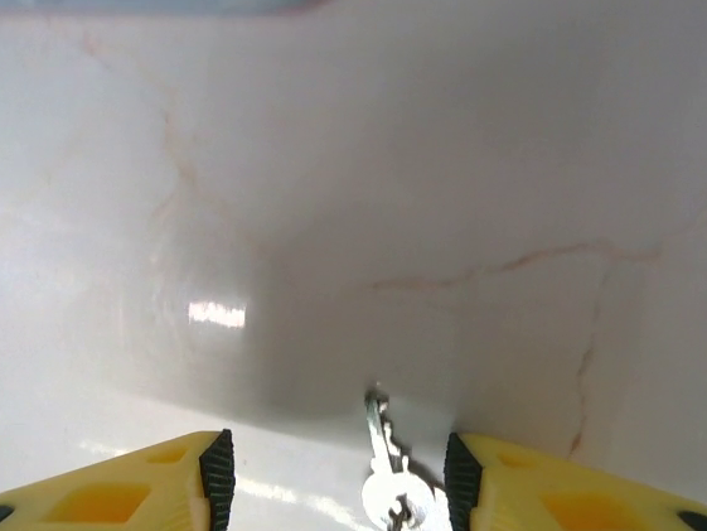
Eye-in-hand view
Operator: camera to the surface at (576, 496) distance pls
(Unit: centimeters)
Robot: Its depth is about 7.1 cm.
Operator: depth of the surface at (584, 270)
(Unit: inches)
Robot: 3.0 in.
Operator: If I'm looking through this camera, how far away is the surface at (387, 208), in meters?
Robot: Roughly 0.080 m from the viewpoint.
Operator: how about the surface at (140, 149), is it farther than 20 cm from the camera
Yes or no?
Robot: No
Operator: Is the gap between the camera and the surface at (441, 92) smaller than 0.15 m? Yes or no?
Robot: Yes
